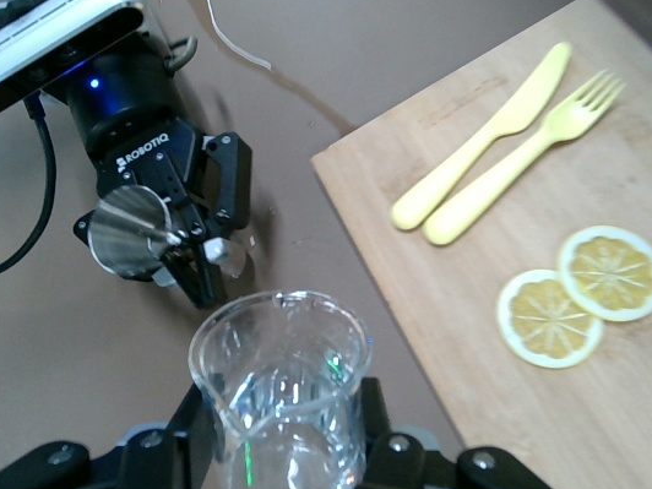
**Question:** How far is the spot at pixel (420, 186) beyond the metal cup at (129, 229) as seen from the camera? I need it in centimetres. Number only.
**Answer:** 7.7

**Question:** what depth is the spot at pixel (70, 206) at
I need it in centimetres. Number only.
**Answer:** 43.5

**Question:** Range to the spot at pixel (492, 134)? I need it in centimetres. Number only.
**Answer:** 32.3

**Question:** From where this photo was taken, how far away is the spot at pixel (130, 396)? I need it in centimetres. Number only.
**Answer:** 36.8

**Question:** distance from camera to the spot at pixel (586, 107)? I need it in centimetres. Number only.
**Answer:** 31.0

**Question:** Depth estimate for the spot at pixel (161, 185), please. I need it in centimetres. Number only.
**Answer:** 26.0

**Question:** the depth at the spot at pixel (170, 108)? I need it in centimetres. Number only.
**Answer:** 27.6

